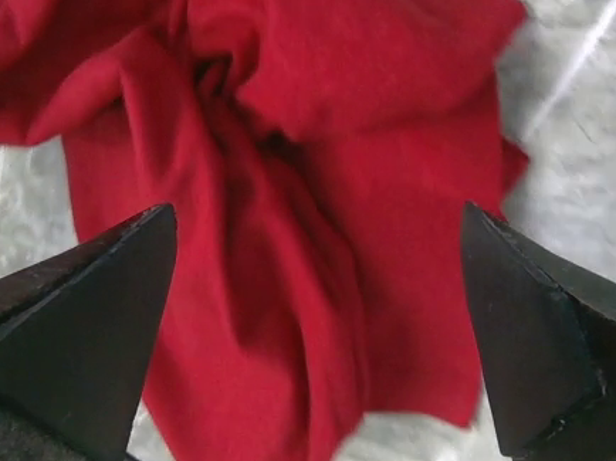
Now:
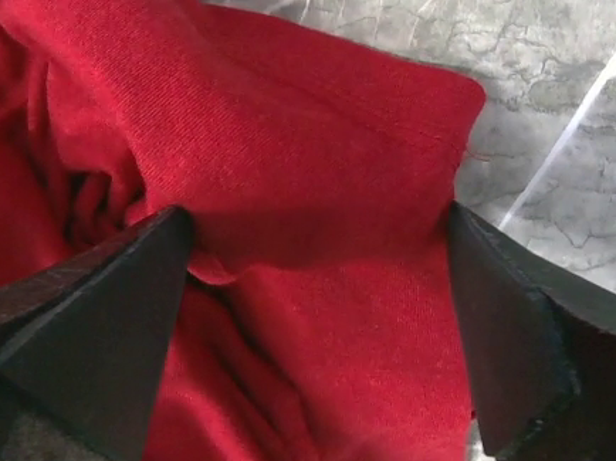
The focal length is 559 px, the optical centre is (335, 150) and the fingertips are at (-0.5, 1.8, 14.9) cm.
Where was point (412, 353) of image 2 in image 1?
[453, 222]
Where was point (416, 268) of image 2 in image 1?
[463, 143]
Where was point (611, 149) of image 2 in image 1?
out of view
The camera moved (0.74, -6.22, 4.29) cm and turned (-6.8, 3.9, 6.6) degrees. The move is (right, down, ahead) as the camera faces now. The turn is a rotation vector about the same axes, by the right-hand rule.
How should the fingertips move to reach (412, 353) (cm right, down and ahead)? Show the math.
In image 1: (453, 222)
Lens distortion: small
Without the rotation = (453, 222) rotated by (6.8, -3.9, -6.6) degrees = (417, 143)
Disparity in y = 143 - 353 = -210 px
Pixels from centre = 143 - 150 = -7 px
Depth = (focal length × move down - pixels from centre × move ahead) / disparity = (559 × (-6.22) - (-7) × 4.29) / (-210) = (-3476.98 - (-30.03)) / (-210) = -3446.95 / (-210) = 16.4 cm
Right of the camera = (x - centre x) × depth / focal length = (412 - 335) × 16.4 / 559 = 2.3 cm
Down from the camera = (y - centre y) × depth / focal length = (353 - 150) × 16.4 / 559 = 6.0 cm
Offset = (right, down, depth) - fingertips = (2.3, 6.0, 16.4) - (-0.5, 1.8, 14.9) = (2.8, 4.2, 1.5) cm
Is that point where the fingertips would close? no
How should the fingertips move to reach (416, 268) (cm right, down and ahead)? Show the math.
In image 1: (463, 143)
Lens distortion: small
Without the rotation = (463, 143) rotated by (6.8, -3.9, -6.6) degrees = (419, 64)
Disparity in y = 64 - 268 = -204 px
Pixels from centre = 64 - 150 = -86 px
Depth = (focal length × move down - pixels from centre × move ahead) / disparity = (559 × (-6.22) - (-86) × 4.29) / (-204) = (-3476.98 - (-368.94)) / (-204) = -3108.04 / (-204) = 15.2 cm
Right of the camera = (x - centre x) × depth / focal length = (416 - 335) × 15.2 / 559 = 2.2 cm
Down from the camera = (y - centre y) × depth / focal length = (268 - 150) × 15.2 / 559 = 3.2 cm
Offset = (right, down, depth) - fingertips = (2.2, 3.2, 15.2) - (-0.5, 1.8, 14.9) = (2.7, 1.4, 0.3) cm
Is that point where the fingertips would close? maybe
